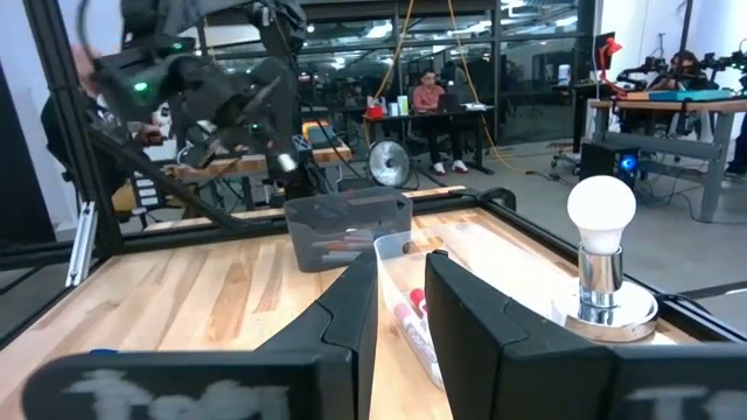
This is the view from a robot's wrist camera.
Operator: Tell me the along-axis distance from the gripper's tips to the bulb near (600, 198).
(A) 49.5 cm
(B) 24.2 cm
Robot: (B)
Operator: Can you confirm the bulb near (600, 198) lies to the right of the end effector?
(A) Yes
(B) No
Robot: (A)
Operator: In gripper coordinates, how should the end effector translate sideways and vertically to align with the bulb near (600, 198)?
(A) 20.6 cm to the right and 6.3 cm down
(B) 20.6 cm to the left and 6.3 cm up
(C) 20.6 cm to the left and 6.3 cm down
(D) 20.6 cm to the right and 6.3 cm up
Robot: (A)
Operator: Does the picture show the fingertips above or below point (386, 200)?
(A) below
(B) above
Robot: (A)
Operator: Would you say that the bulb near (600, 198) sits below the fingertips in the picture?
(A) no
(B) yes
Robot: (A)
